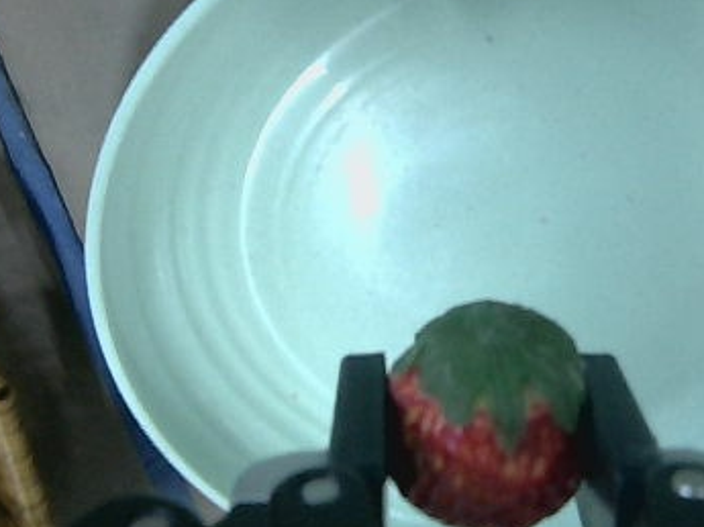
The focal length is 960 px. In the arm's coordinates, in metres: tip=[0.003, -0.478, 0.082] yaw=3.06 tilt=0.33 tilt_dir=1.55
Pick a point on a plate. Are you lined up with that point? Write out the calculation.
Plate: at (613, 94)
Spot straight below the gripper: (482, 406)
Error right in the picture: about 0.032 m
Error up in the picture: about 0.024 m
Picture right, in the arm's axes = (cos(yaw), sin(yaw)) = (cos(3.06), sin(3.06)) = (-0.997, 0.082)
Picture up, in the arm's axes = (-sin(yaw), cos(yaw)) = (-0.082, -0.997)
Move = error right * picture right + error up * picture up = 0.032 * (-0.997, 0.082) + 0.024 * (-0.082, -0.997) = (-0.034, -0.021) m
Target = tip + move = (0.003, -0.478) + (-0.034, -0.021) = (-0.031, -0.499) m
Length of the move = sqrt((-0.034)^2 + (-0.021)^2) = 0.040 m
Lined up (within 0.02 m)? 0.040 >= 0.02, so no
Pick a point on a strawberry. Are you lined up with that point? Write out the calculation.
Strawberry: at (486, 387)
Spot straight below the gripper: (482, 406)
Error right in the picture: about -0.001 m
Error up in the picture: about 0.021 m
Picture right, in the arm's axes = (cos(yaw), sin(yaw)) = (cos(3.06), sin(3.06)) = (-0.997, 0.082)
Picture up, in the arm's axes = (-sin(yaw), cos(yaw)) = (-0.082, -0.997)
Move = error right * picture right + error up * picture up = -0.001 * (-0.997, 0.082) + 0.021 * (-0.082, -0.997) = (-0.001, -0.021) m
Target = tip + move = (0.003, -0.478) + (-0.001, -0.021) = (0.002, -0.499) m
Length of the move = sqrt((-0.001)^2 + (-0.021)^2) = 0.021 m
Lined up (within 0.02 m)? 0.021 >= 0.02, so no
